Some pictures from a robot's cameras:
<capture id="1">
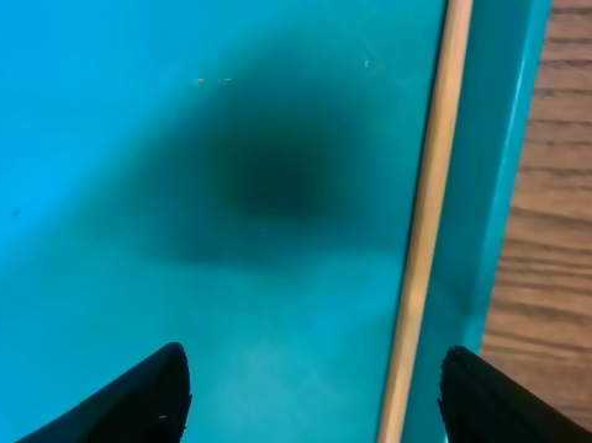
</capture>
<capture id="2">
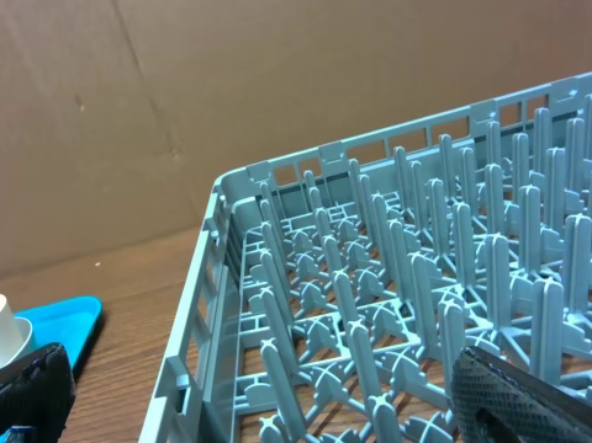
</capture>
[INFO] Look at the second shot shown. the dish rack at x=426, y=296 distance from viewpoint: 29.6 centimeters
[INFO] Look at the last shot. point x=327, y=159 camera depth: 51.6 centimeters
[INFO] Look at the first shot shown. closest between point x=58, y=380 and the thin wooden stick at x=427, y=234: the thin wooden stick at x=427, y=234
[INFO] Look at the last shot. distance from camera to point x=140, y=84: 53.2 centimeters
